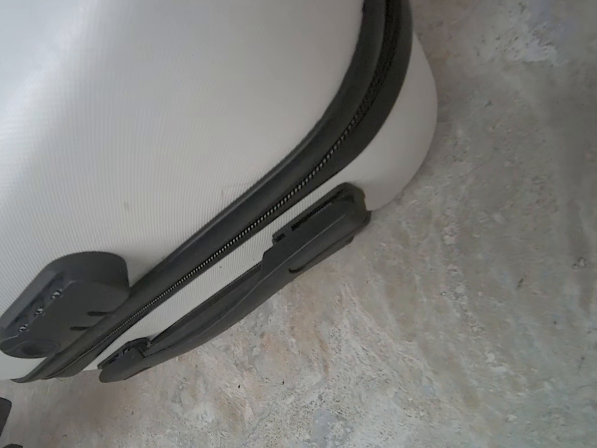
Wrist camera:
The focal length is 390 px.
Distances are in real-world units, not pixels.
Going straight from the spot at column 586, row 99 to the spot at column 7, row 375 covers 33 centimetres.
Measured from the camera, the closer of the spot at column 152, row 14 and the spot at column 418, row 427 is the spot at column 152, row 14.
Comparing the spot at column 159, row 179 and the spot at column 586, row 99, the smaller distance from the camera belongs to the spot at column 159, row 179.
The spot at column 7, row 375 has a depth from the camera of 20 centimetres.
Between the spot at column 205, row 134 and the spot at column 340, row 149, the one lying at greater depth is the spot at column 340, row 149.
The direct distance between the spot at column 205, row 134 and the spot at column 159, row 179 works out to 2 centimetres.
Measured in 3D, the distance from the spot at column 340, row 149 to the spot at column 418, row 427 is 15 centimetres.
